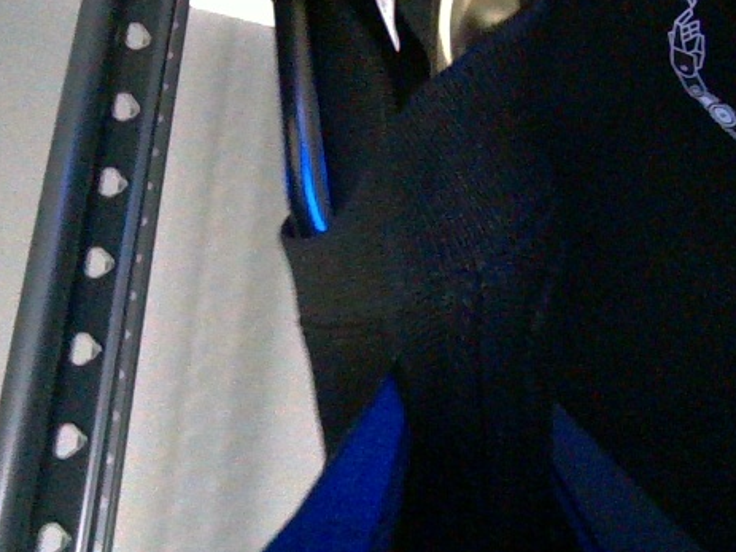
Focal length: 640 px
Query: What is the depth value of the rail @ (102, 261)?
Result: Maybe 16.3 inches.
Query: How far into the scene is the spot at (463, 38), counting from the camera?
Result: 3.3 inches, roughly.
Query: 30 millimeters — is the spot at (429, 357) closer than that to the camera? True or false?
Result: False.
